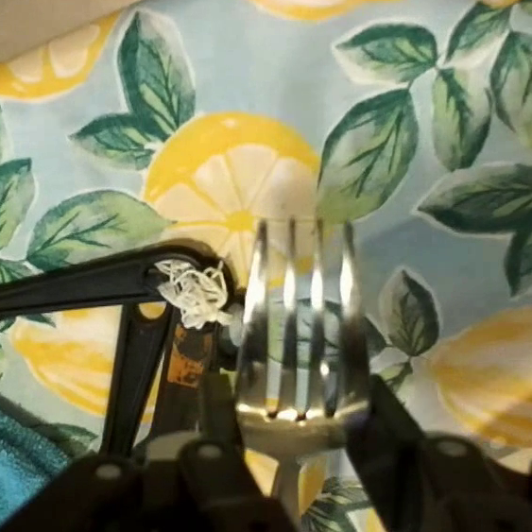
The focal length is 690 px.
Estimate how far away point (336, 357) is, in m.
0.172
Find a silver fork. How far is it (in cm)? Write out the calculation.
Pixel: (293, 432)
Edges: (237, 369), (369, 373)
Size in pixels = sqrt((369 - 237)**2 + (373 - 369)**2) = 132 px
Physical size ~ 3.1 cm
Distance = focal length * physical size / size in pixels = 690 * 3.1 / 132 = 16.2 cm
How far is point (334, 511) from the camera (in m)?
0.334
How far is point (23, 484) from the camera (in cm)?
30.6
